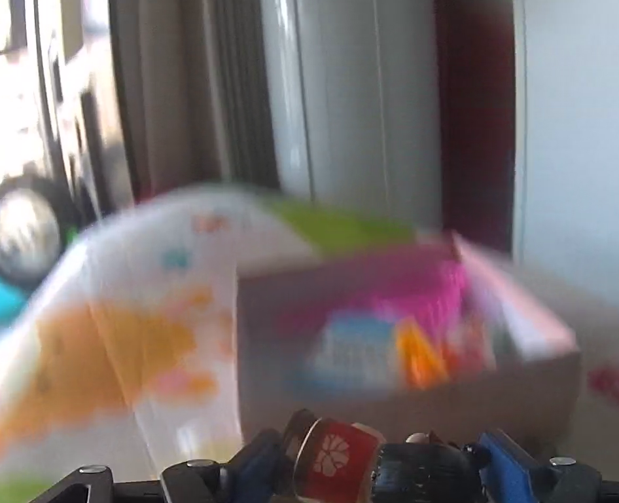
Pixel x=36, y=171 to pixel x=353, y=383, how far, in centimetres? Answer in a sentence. The actual distance between pixel x=36, y=171 and pixel x=353, y=383 is close to 175.8 centimetres.
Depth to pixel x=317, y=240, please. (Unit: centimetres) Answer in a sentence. In camera coordinates, pixel x=317, y=240 has a depth of 59.6 centimetres.
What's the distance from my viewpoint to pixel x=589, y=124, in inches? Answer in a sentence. Pixel x=589, y=124 appears at a camera distance of 24.1 inches.
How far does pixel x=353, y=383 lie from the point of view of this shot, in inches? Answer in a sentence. Pixel x=353, y=383 appears at a camera distance of 11.1 inches.
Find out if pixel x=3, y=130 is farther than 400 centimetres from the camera nope
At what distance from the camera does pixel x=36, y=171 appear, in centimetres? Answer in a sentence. In this image, the depth of pixel x=36, y=171 is roughly 162.7 centimetres.
